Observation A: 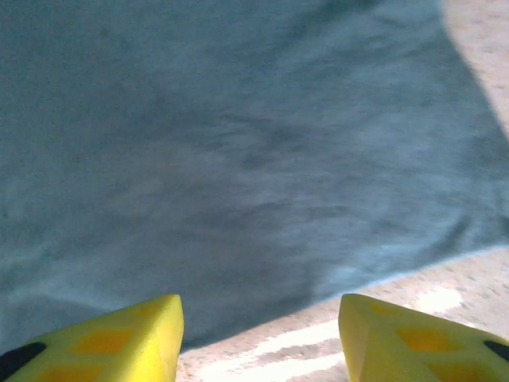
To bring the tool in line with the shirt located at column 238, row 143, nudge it left.
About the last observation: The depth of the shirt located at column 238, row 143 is 21.4 cm.
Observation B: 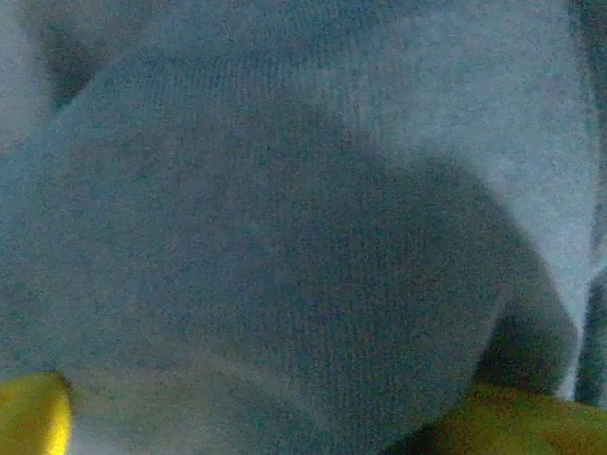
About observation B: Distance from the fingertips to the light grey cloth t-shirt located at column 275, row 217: 4.0 cm.
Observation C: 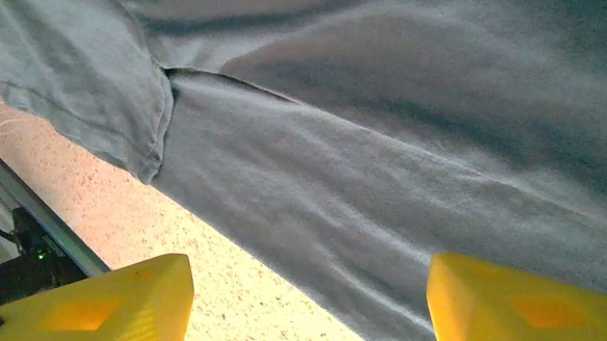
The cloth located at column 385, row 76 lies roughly 11.0 cm from the fingertips.
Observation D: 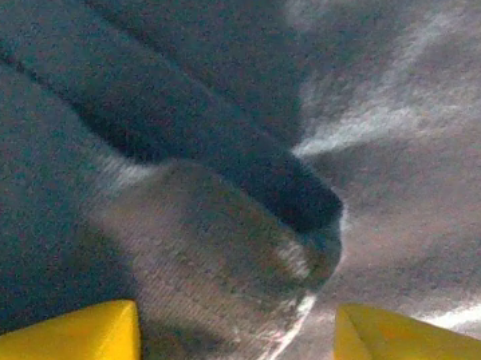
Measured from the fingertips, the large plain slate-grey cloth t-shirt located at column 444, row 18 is 6.9 cm away.
